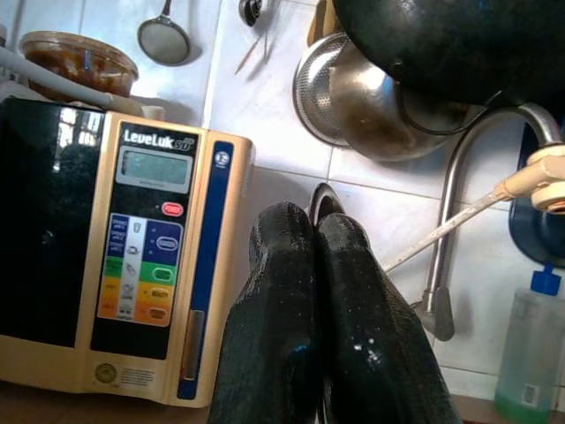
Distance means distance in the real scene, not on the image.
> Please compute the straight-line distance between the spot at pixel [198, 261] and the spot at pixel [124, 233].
7.3 cm.
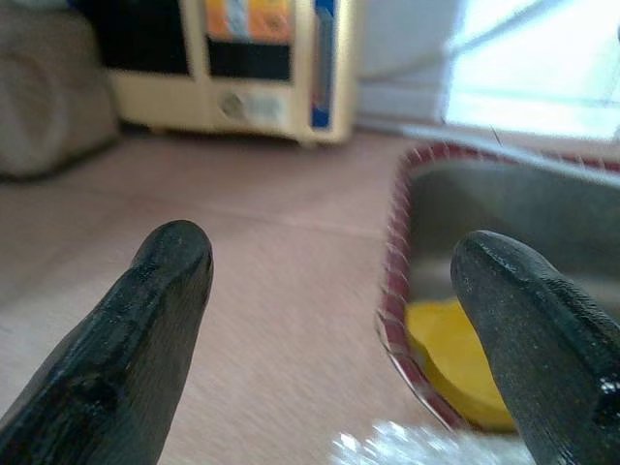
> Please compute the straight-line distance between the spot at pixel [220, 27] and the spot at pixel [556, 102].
36.3 cm.
